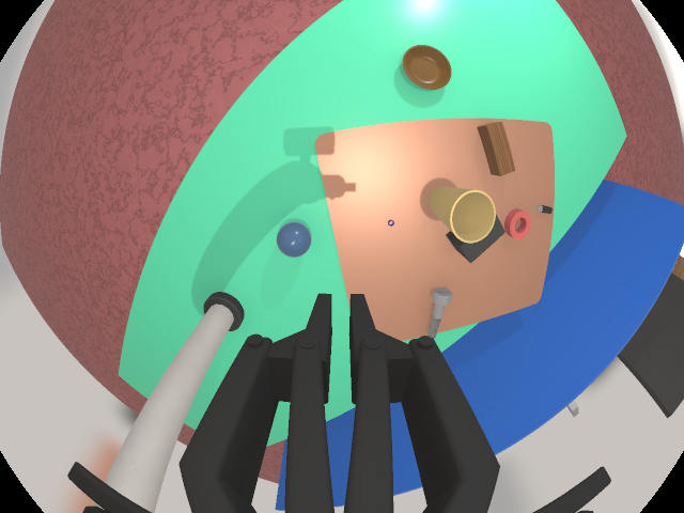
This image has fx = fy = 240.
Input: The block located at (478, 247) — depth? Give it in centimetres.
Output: 35.6 cm
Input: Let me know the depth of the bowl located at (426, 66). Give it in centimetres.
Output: 29.7 cm
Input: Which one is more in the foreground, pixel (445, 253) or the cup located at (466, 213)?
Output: the cup located at (466, 213)
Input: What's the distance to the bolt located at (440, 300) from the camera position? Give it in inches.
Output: 16.7 in
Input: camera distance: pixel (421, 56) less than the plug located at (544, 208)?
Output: yes
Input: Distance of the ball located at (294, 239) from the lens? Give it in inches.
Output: 14.2 in
